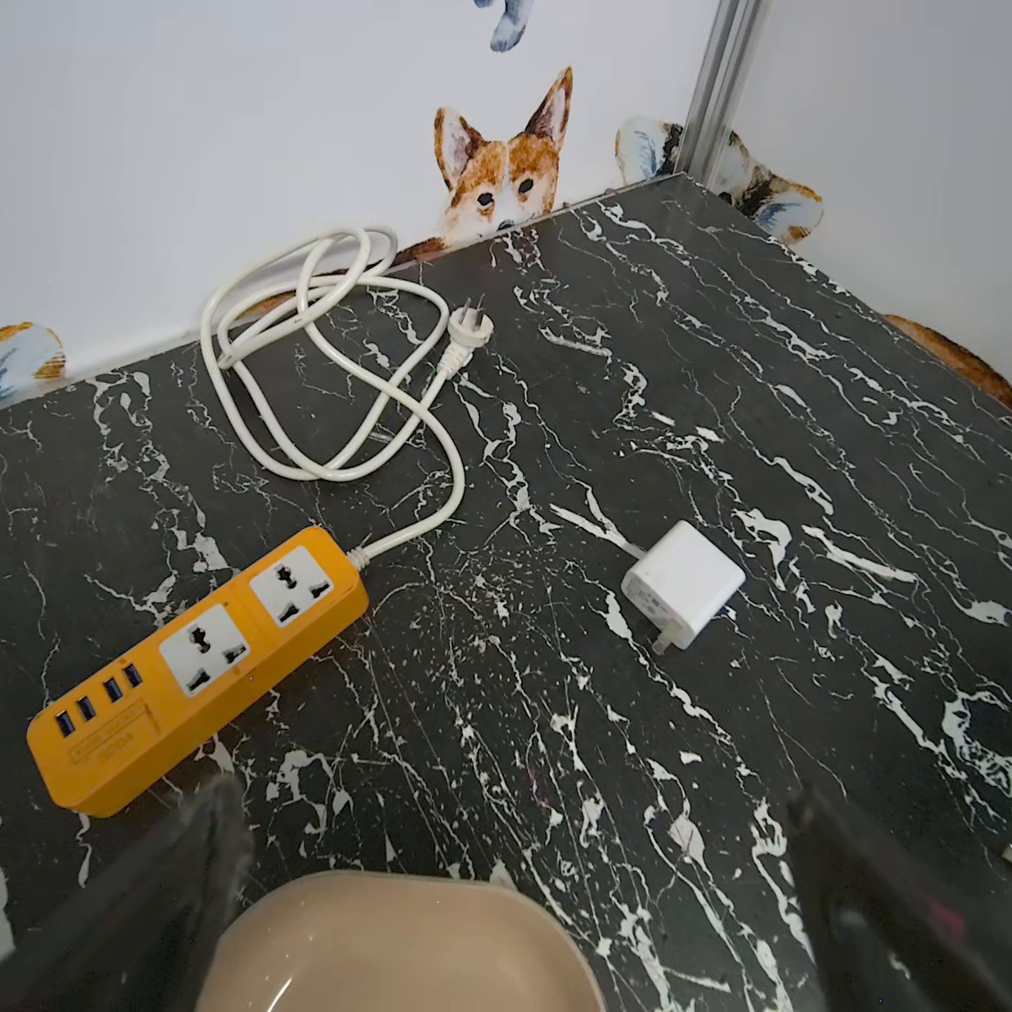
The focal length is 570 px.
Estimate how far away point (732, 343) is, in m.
0.479
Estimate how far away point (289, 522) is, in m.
0.359
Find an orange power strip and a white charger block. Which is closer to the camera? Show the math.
Orange power strip: at (196, 670), depth ≈ 27.7 cm
White charger block: at (684, 584), depth ≈ 32.1 cm
Depths: 27.7 < 32.1
Closer: orange power strip
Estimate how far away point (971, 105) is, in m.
0.441
